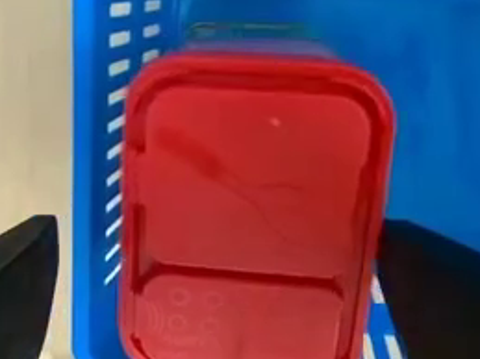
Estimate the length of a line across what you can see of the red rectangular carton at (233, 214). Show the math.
True span ≈ 4.7 cm
Opposite edges: (121, 203), (383, 229)
Span in pixels = √((383 - 121)² + (229 - 203)²) = 263 px
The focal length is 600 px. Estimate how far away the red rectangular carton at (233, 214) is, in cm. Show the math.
Depth = focal length × true span / span in pixels = 600 × 4.7 / 263 = 10.7 cm
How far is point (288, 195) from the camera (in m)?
0.10
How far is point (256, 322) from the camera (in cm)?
11.3
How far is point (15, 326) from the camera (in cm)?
8.5
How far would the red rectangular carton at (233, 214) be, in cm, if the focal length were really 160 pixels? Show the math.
Depth = focal length × true span / span in pixels = 160 × 4.7 / 263 = 2.9 cm
